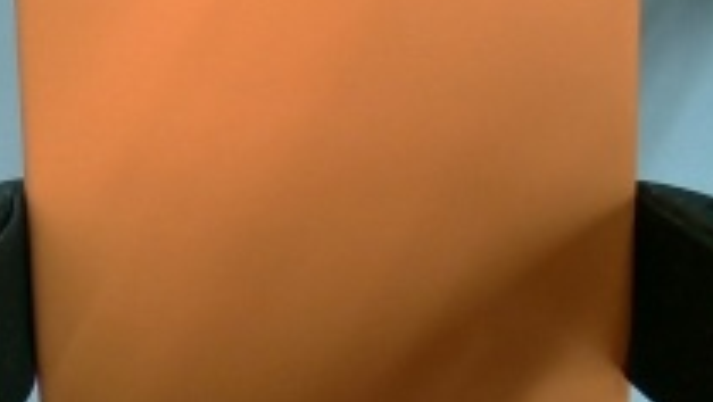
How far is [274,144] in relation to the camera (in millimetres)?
82

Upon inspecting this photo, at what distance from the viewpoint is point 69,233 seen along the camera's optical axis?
0.264 ft

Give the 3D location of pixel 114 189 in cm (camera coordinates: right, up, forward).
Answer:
(-2.7, 0.1, 8.1)

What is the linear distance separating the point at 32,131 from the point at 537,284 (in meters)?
0.060

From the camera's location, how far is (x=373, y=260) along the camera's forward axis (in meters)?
0.085

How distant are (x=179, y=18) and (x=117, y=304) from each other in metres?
0.033

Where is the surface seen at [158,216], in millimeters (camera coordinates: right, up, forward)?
(-22, -2, 82)

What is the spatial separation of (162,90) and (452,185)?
0.034m

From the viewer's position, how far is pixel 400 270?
8.5cm

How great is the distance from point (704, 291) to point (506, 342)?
0.070ft

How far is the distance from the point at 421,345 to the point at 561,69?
0.115 ft

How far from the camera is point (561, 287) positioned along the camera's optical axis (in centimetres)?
8.8

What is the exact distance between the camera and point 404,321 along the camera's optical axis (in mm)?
86

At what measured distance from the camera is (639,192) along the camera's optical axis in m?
0.091

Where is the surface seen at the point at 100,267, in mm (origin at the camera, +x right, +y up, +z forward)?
(-29, -8, 81)

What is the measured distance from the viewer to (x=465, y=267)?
8.6 cm

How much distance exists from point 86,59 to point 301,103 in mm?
24

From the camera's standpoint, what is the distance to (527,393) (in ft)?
0.292
